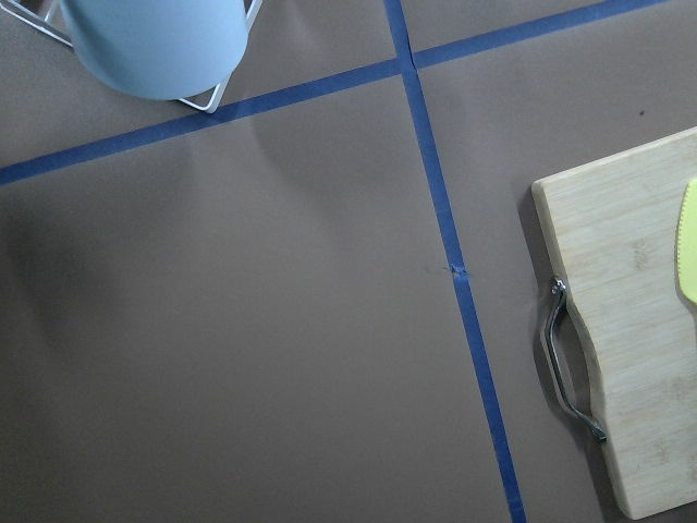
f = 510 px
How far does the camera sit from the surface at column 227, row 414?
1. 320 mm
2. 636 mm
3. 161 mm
1. 320 mm
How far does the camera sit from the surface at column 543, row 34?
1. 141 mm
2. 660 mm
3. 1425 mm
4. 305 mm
4. 305 mm
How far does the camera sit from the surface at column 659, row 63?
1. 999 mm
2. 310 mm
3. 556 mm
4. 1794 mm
2. 310 mm
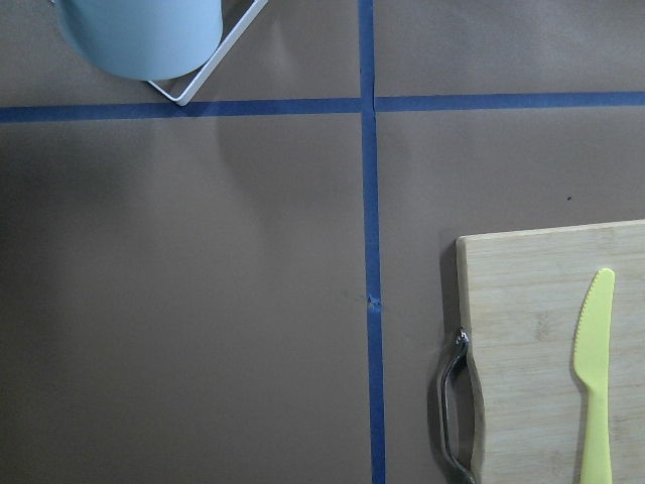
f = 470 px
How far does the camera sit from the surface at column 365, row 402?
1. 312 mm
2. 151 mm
1. 312 mm
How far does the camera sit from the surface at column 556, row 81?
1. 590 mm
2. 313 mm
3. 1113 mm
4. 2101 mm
2. 313 mm
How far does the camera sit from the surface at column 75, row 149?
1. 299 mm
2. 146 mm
1. 299 mm
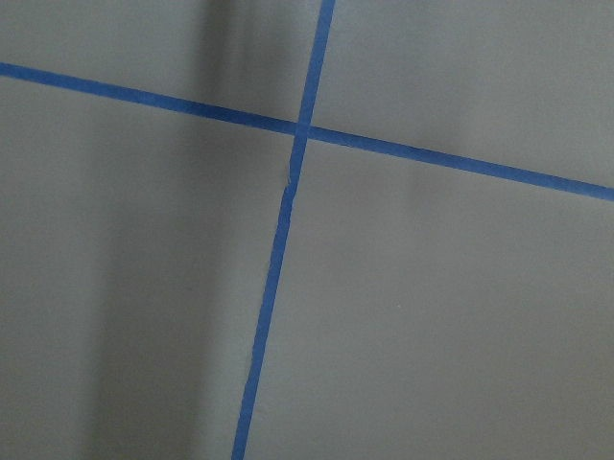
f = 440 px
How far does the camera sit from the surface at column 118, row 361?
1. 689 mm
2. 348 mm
2. 348 mm
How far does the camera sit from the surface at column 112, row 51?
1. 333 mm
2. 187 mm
1. 333 mm
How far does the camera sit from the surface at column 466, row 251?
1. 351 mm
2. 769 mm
1. 351 mm
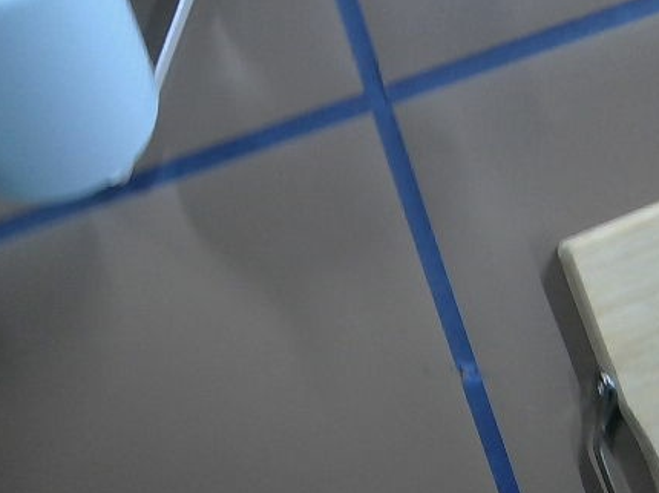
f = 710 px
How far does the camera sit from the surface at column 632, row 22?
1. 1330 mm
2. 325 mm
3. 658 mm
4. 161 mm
2. 325 mm
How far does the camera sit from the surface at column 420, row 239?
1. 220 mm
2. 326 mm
2. 326 mm
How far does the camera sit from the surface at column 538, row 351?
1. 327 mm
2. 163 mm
1. 327 mm
